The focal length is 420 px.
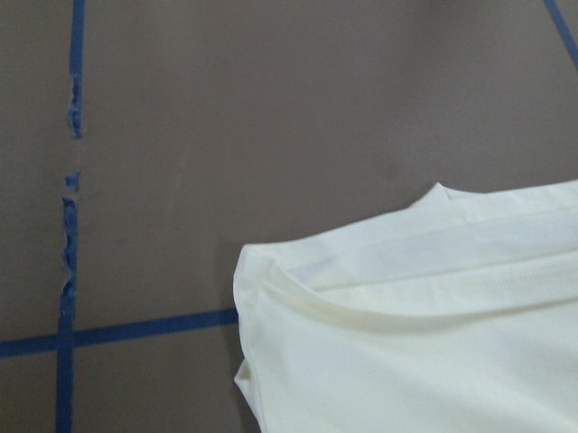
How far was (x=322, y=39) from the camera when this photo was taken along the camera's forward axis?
34.2cm

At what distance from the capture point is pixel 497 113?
32.0cm

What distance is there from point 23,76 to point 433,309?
345 mm

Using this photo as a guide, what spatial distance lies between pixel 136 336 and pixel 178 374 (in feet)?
0.115

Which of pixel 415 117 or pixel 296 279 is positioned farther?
pixel 415 117

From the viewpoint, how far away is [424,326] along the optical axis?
26.2cm

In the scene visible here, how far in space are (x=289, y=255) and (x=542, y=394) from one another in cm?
17.4

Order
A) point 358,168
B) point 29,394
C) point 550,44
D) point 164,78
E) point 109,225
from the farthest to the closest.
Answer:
point 550,44 > point 164,78 > point 358,168 > point 109,225 > point 29,394

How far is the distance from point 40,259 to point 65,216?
0.105 ft

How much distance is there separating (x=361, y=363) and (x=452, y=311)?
0.067 m

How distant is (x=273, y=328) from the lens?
25.6 cm

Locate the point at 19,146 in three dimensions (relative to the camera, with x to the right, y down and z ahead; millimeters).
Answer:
(-194, -52, 300)

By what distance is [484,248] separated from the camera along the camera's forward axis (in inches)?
11.02

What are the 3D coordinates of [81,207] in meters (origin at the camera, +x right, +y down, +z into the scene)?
(-0.141, -0.007, 0.285)

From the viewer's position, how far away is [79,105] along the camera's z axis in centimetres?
31.4

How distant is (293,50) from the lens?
0.338 meters

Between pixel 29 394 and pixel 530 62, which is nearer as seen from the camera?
pixel 29 394

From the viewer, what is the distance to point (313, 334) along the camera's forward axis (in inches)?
10.07

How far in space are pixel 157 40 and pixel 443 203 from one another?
0.256 metres

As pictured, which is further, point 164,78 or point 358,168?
point 164,78

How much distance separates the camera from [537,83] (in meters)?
0.332

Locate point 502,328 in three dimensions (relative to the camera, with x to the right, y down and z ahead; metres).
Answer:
(0.134, 0.069, 0.263)

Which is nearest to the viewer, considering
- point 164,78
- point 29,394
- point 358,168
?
point 29,394
